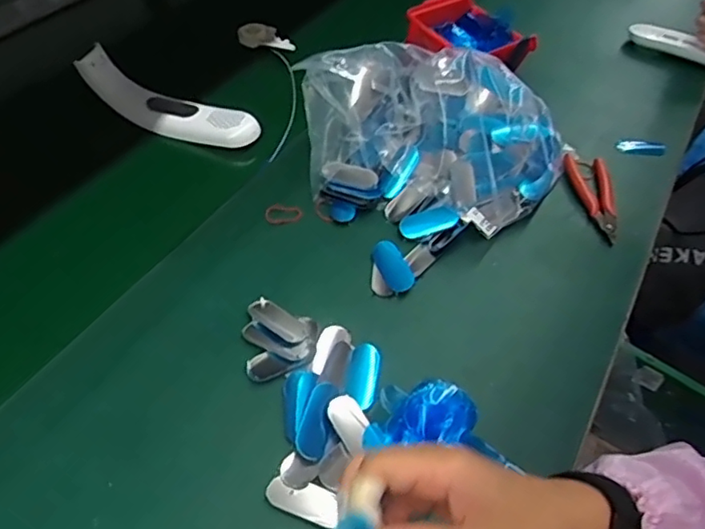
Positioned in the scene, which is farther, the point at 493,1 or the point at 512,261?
the point at 493,1

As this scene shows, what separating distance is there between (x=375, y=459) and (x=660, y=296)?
2.389 feet

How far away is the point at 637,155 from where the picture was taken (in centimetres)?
69.2

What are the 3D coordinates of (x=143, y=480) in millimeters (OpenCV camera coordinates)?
(-148, 153, 420)

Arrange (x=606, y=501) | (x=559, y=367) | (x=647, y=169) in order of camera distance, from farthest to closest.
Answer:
(x=647, y=169), (x=559, y=367), (x=606, y=501)

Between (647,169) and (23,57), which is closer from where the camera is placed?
(647,169)

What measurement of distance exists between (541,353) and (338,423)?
0.661ft

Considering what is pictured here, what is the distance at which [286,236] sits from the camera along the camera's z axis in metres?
0.570

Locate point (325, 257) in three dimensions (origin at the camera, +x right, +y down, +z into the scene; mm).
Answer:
(-25, -6, 559)

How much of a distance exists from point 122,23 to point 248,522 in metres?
1.459

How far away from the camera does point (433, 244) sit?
57.9 cm

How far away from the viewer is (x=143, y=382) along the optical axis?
1.509 feet

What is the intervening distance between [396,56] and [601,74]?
0.363 m

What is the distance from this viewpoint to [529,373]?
1.673 ft

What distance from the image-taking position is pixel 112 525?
1.310 ft

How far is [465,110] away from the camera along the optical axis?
605 mm

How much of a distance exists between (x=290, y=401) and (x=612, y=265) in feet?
1.142

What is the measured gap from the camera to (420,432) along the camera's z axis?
1.438ft

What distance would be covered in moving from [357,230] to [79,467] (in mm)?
308

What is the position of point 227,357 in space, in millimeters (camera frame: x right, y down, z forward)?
(-100, 75, 477)

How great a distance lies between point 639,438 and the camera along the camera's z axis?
2.427ft

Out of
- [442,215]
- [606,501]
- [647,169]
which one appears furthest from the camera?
[647,169]

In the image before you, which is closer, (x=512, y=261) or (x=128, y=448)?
(x=128, y=448)
